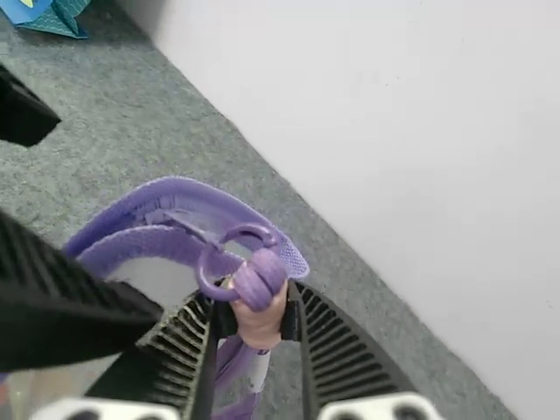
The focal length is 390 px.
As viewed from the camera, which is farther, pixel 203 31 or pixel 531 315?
pixel 203 31

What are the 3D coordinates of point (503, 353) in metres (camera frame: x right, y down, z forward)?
(0.244, 0.163, 0.451)

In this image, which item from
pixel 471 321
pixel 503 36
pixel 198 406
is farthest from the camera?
pixel 471 321

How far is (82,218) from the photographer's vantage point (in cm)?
35.7

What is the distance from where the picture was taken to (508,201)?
0.39 metres

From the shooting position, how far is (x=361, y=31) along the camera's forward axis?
0.41m

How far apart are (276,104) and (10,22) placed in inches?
12.70

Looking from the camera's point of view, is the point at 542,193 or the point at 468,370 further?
the point at 468,370

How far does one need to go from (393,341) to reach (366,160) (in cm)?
20.8

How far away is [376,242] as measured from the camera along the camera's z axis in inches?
19.20

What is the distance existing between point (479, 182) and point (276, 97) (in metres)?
0.25

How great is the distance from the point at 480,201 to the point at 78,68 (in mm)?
472

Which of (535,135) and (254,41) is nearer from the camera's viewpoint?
(535,135)

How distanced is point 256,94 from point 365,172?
6.72 inches

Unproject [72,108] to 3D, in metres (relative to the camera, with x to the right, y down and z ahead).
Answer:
(-0.232, -0.109, 0.424)

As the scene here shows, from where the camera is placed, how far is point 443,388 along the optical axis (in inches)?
17.25

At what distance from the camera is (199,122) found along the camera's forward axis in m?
0.51

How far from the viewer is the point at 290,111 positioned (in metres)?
0.48

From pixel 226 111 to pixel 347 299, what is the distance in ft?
0.97

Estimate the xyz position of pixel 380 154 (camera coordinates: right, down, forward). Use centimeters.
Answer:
(10.2, -6.3, 44.3)

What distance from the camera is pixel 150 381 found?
7.9cm

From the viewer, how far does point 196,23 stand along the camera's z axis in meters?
0.51

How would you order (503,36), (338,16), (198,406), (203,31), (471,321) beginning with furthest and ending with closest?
(203,31) > (471,321) > (338,16) > (503,36) > (198,406)
